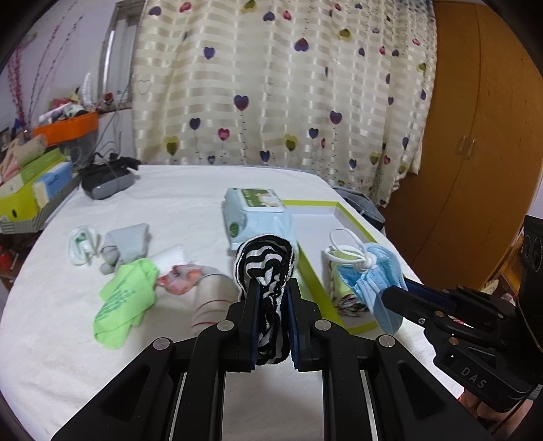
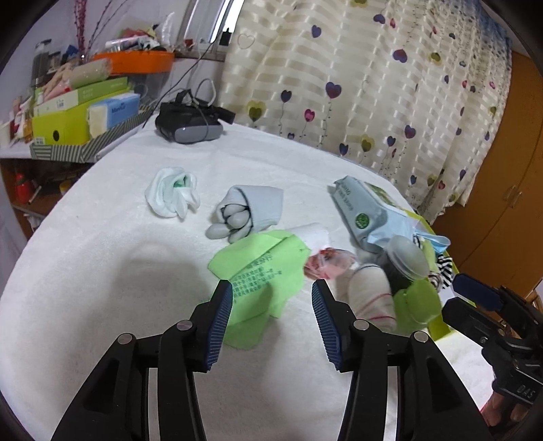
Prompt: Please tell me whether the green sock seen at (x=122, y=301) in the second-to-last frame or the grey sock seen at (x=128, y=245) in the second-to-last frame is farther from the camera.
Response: The grey sock

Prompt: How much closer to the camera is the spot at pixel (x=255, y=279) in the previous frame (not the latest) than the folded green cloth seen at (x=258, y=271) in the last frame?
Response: 69 millimetres

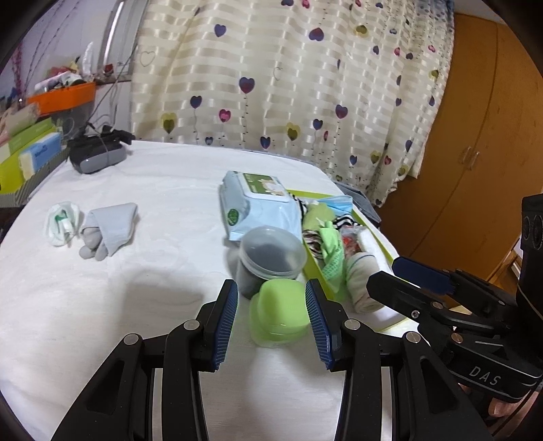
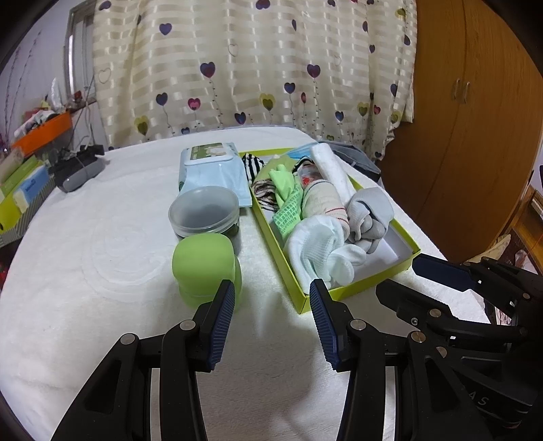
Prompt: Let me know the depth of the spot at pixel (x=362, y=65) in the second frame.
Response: 498 millimetres

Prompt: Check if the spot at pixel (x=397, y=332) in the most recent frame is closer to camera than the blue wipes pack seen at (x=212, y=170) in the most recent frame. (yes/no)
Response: Yes

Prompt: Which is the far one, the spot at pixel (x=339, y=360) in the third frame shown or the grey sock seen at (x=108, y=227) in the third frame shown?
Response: The grey sock seen at (x=108, y=227) in the third frame shown

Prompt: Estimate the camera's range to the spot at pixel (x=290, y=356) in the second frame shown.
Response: 153 millimetres

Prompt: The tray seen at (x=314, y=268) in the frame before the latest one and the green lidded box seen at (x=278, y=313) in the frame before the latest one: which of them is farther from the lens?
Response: The tray

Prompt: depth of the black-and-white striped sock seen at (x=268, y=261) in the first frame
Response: 115 millimetres

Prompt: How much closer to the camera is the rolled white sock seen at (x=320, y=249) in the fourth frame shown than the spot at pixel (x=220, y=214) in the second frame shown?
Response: 33 millimetres

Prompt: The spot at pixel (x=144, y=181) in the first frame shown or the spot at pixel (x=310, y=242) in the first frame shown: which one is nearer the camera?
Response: The spot at pixel (x=310, y=242) in the first frame shown

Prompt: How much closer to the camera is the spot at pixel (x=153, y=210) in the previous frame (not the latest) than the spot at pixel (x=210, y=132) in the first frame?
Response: 390 millimetres

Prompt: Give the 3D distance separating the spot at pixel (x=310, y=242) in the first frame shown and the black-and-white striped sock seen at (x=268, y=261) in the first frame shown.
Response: 263 millimetres

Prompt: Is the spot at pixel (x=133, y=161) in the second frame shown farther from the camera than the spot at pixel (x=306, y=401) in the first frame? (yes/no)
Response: Yes

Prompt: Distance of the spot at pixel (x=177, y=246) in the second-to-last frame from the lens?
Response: 252 millimetres

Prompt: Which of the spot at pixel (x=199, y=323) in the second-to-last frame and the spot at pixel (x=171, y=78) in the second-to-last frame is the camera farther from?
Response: The spot at pixel (x=171, y=78) in the second-to-last frame

